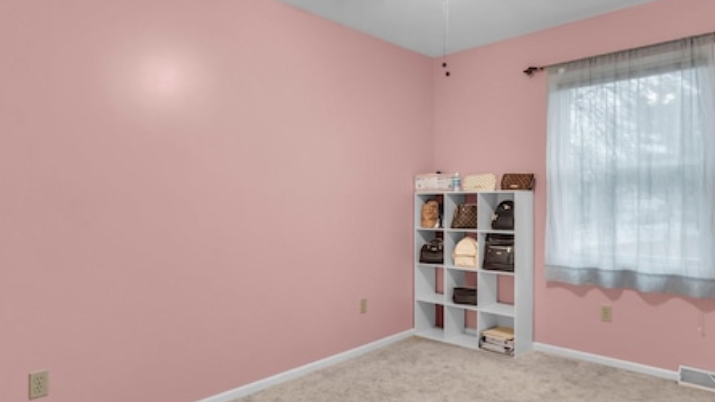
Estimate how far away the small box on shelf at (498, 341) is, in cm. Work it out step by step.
Endpoints: (478, 341), (514, 341)
Real span ~ 28.9 cm
Span in pixels = 514 - 478 = 36 px
Focal length ~ 490 px
Distance from the camera = focal length * real span / span in pixels = 490 * 28.9 / 36 = 393.4 cm
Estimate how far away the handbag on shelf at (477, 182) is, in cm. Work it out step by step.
Endpoints: (461, 184), (497, 182)
Real span ~ 30.3 cm
Span in pixels = sqrt((497 - 461)**2 + (184 - 182)**2) = 36 px
Distance from the camera = focal length * real span / span in pixels = 490 * 30.3 / 36 = 412.4 cm
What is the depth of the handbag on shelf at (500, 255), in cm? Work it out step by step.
Endpoints: (498, 234), (498, 271)
Real span ~ 29.9 cm
Span in pixels = 271 - 234 = 37 px
Distance from the camera = focal length * real span / span in pixels = 490 * 29.9 / 37 = 396.0 cm
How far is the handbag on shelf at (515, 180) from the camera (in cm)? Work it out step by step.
Endpoints: (500, 182), (535, 182)
Real span ~ 28.6 cm
Span in pixels = 535 - 500 = 35 px
Distance from the camera = focal length * real span / span in pixels = 490 * 28.6 / 35 = 400.4 cm
